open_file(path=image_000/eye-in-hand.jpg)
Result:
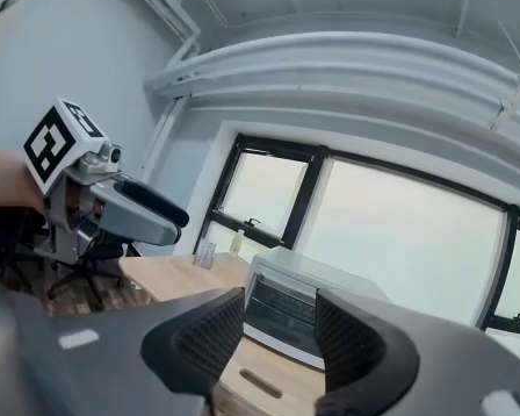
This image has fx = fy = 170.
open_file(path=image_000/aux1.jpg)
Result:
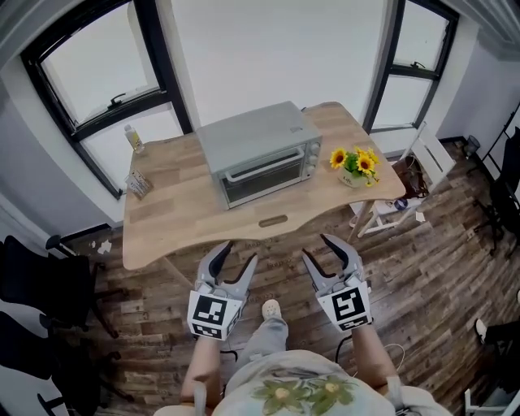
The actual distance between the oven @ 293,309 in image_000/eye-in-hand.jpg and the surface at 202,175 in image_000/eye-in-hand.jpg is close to 56.7 inches.
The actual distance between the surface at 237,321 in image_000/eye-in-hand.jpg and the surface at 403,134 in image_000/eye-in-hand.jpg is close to 49.7 inches.
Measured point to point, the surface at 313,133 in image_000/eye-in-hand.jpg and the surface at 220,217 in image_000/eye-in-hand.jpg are 46.0 inches apart.
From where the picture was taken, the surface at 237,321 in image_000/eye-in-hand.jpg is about 3.8 inches away.
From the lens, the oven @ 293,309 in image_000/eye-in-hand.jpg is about 17.4 inches away.
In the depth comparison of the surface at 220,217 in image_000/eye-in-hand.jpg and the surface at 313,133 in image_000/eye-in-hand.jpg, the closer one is the surface at 313,133 in image_000/eye-in-hand.jpg.
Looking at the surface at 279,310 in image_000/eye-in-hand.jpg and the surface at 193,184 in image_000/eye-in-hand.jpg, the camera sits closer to the surface at 279,310 in image_000/eye-in-hand.jpg.
